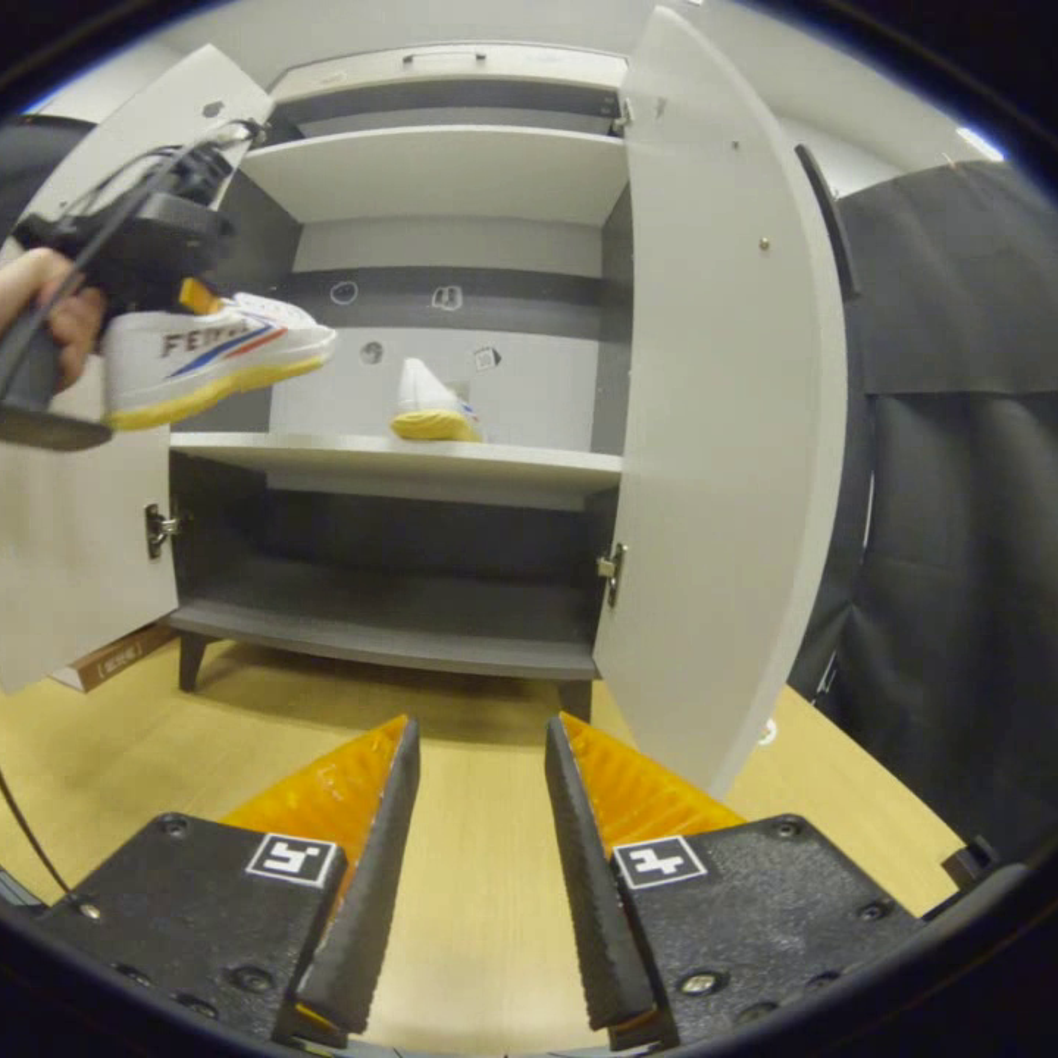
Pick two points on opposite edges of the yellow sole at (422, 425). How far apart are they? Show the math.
Actual span ≈ 5.9 cm
Opposite edges: (391, 425), (470, 425)
Span in pixels = 470 − 391 = 79 px
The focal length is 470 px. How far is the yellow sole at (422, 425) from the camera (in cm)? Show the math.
Distance = focal length × actual span ÷ span in pixels = 470 × 5.9 ÷ 79 = 35.1 cm
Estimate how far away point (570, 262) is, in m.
0.53
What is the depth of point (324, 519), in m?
0.62
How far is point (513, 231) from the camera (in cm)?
51.1
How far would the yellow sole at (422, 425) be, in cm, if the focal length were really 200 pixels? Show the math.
Distance = focal length × actual span ÷ span in pixels = 200 × 5.9 ÷ 79 = 14.9 cm
